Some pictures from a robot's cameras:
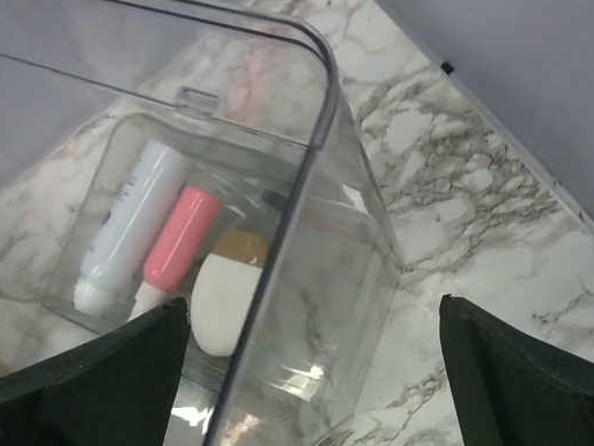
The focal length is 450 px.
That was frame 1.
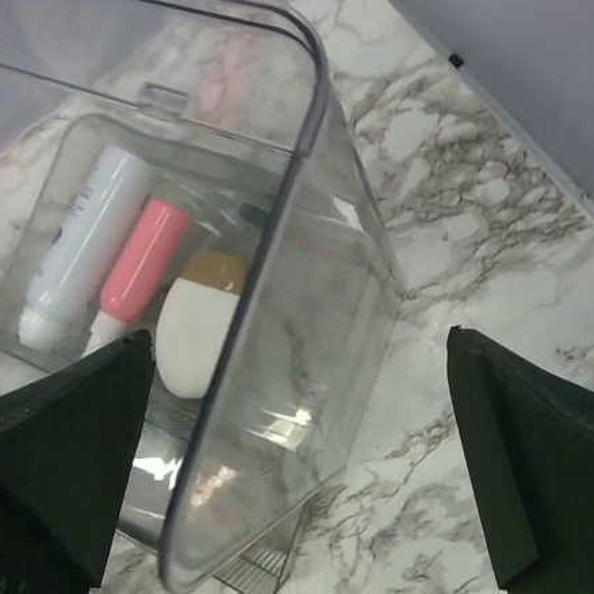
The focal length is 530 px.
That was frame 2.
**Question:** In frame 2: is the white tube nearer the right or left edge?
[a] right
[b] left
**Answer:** [b] left

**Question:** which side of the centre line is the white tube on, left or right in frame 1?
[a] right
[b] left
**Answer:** [b] left

